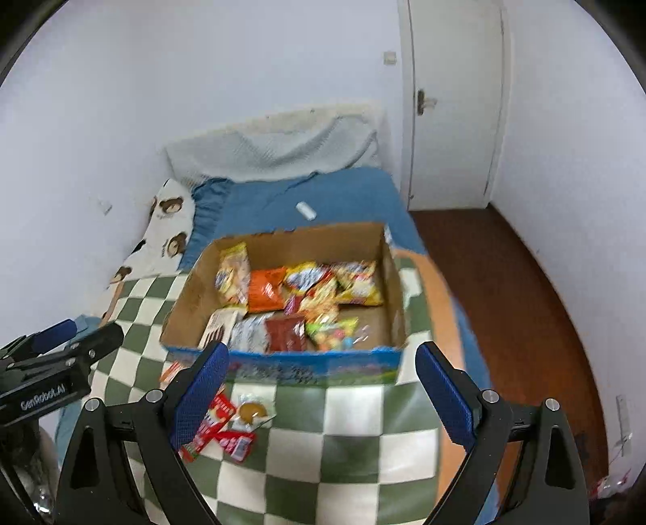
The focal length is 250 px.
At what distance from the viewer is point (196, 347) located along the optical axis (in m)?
0.373

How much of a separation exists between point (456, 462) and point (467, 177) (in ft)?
6.790

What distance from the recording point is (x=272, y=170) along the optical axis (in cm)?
154.7

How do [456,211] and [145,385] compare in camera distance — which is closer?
[145,385]

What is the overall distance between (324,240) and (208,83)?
1510mm

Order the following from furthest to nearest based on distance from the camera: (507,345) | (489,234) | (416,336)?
(489,234)
(507,345)
(416,336)

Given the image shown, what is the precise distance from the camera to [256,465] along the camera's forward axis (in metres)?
0.270

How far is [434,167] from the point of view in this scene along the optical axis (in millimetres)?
1647

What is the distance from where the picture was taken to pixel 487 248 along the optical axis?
5.149 ft

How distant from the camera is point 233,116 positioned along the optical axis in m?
1.327

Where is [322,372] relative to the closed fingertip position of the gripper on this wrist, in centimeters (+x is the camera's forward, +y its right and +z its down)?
(16.2, 0.2, 8.5)

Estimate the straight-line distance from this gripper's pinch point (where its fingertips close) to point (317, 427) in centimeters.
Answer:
23.9

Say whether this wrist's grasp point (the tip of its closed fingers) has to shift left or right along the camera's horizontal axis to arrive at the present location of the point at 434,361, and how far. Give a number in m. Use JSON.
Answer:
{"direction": "right", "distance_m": 0.045}

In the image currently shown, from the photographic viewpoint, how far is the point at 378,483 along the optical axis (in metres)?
0.232

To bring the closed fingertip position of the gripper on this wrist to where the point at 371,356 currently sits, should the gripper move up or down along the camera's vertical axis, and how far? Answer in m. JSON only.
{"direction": "down", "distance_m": 0.053}

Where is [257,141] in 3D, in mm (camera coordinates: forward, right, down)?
(1413, -402, -850)

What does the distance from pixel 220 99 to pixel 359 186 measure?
107.0cm

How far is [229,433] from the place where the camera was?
292 millimetres

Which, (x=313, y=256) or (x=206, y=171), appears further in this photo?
(x=206, y=171)

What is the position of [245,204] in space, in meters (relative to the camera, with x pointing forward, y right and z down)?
(1.386, -0.438, -0.402)

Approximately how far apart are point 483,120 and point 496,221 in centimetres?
89.0

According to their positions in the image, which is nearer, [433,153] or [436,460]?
[436,460]

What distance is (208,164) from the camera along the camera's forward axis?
1485mm

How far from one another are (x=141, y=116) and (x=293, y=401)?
5.877 feet

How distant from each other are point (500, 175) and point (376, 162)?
1.141 metres

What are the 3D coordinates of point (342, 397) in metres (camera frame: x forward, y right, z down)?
(0.316, 0.031, 0.172)

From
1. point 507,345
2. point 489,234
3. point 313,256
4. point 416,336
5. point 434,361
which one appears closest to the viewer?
point 434,361
